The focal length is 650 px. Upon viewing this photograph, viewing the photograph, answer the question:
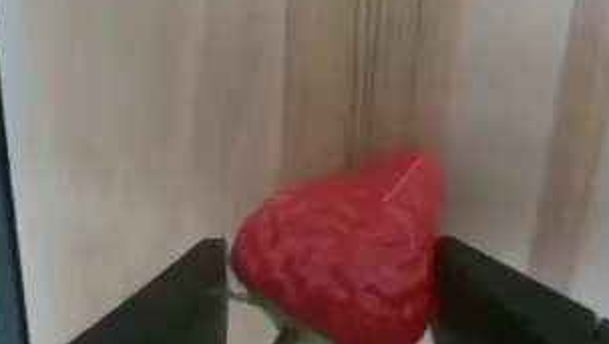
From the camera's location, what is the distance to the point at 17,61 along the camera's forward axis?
11.5cm

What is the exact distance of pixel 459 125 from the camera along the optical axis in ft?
0.348

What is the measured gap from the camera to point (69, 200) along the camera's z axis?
0.123 metres

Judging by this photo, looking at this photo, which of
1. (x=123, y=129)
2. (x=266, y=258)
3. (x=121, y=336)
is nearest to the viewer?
(x=121, y=336)

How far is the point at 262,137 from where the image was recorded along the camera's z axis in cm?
11.2

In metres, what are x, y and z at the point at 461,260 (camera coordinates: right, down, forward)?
(0.023, 0.013, 0.097)

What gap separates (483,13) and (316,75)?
0.027 m

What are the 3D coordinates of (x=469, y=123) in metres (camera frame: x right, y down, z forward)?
(0.026, -0.008, 0.105)

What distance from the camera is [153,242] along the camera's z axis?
12.3 centimetres

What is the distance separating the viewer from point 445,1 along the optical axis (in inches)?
3.92

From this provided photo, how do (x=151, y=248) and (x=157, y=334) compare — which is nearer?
(x=157, y=334)

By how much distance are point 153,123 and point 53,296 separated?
4.6cm

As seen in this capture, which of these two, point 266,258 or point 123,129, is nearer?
point 266,258

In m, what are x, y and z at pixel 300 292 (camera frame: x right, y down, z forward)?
(-0.001, 0.017, 0.094)

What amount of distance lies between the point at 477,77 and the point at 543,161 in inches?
0.69

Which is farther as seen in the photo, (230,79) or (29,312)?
(29,312)

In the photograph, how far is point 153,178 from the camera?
4.67 inches

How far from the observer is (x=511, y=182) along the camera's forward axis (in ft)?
0.354

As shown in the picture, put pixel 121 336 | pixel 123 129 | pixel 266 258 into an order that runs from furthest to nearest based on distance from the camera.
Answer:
pixel 123 129, pixel 266 258, pixel 121 336

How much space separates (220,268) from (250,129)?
28mm

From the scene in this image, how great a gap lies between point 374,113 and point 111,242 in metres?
0.057

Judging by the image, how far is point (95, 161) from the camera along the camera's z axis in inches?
4.70
